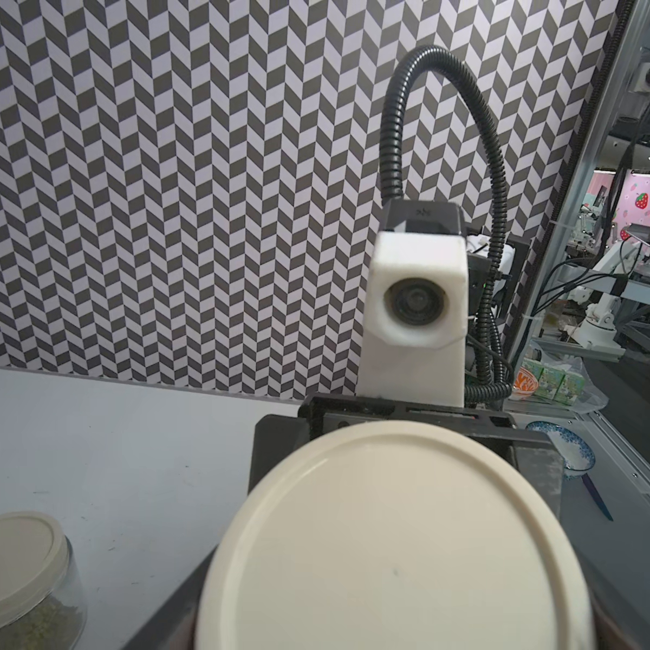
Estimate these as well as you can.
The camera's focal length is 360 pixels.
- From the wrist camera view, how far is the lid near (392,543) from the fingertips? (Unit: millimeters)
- 26mm in a straight line.
